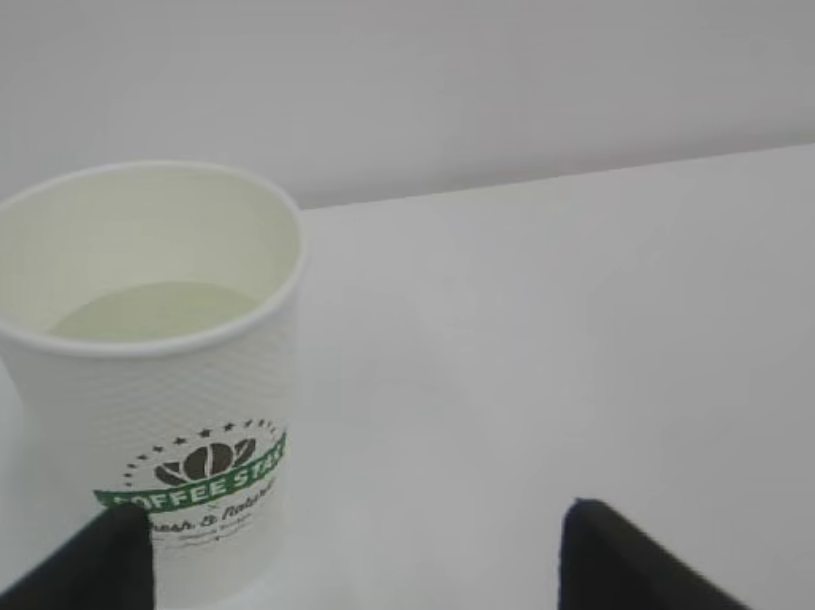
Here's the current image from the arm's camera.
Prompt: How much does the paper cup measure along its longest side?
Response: 11.3 cm

